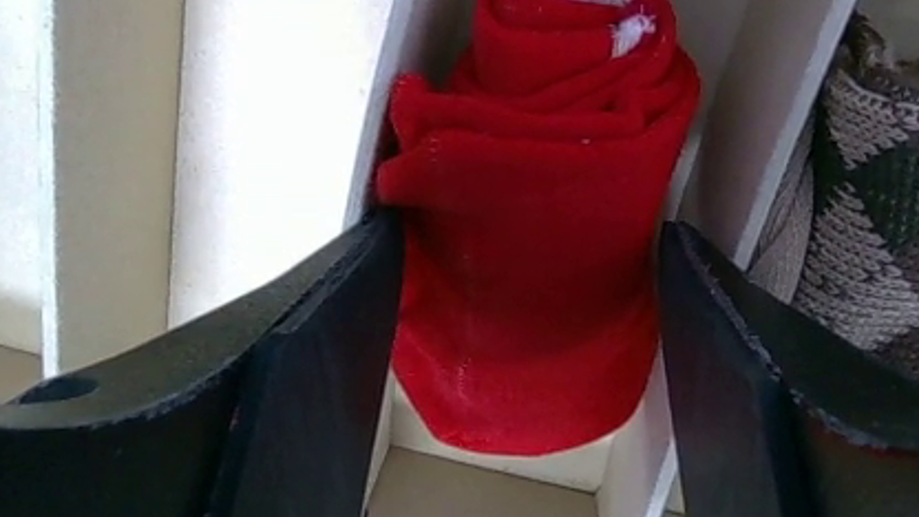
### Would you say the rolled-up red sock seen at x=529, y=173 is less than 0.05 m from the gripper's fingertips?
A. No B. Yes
B

